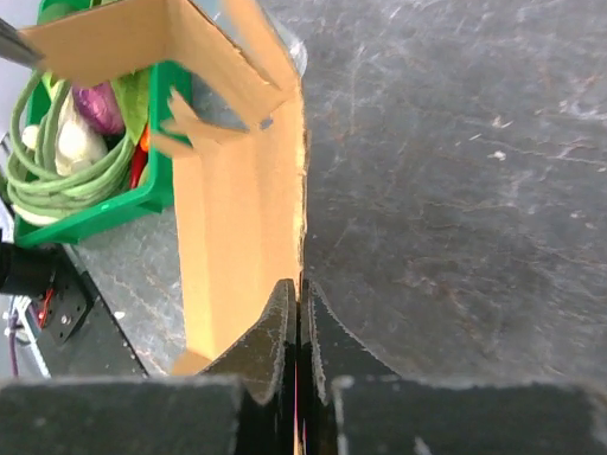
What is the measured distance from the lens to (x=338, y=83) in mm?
414

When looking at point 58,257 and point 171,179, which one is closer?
point 171,179

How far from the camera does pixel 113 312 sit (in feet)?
1.672

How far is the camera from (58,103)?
524mm

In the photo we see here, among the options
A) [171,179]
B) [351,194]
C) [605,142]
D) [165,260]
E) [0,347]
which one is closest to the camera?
[605,142]

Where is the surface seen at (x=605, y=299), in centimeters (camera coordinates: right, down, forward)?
(17.9, 4.3, 27.2)

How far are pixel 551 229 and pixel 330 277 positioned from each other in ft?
0.537

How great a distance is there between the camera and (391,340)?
33.5 cm

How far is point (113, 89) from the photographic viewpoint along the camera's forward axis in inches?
19.33

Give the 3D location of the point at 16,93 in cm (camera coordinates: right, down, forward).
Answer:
(-44.3, -20.7, 71.2)

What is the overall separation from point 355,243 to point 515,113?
0.490ft

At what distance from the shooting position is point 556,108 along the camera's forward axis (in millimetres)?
311

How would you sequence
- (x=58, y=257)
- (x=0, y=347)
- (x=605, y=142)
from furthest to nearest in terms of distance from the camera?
(x=0, y=347)
(x=58, y=257)
(x=605, y=142)

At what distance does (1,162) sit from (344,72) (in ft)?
1.990

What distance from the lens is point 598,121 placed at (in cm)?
29.5

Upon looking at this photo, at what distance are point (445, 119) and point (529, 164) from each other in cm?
7.2

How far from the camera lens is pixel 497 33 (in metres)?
0.345

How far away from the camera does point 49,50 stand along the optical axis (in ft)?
0.683

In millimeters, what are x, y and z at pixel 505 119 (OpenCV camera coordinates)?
(143, -77, 328)

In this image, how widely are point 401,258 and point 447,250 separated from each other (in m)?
0.035

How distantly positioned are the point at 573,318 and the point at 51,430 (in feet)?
1.014

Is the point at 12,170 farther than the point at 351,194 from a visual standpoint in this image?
Yes
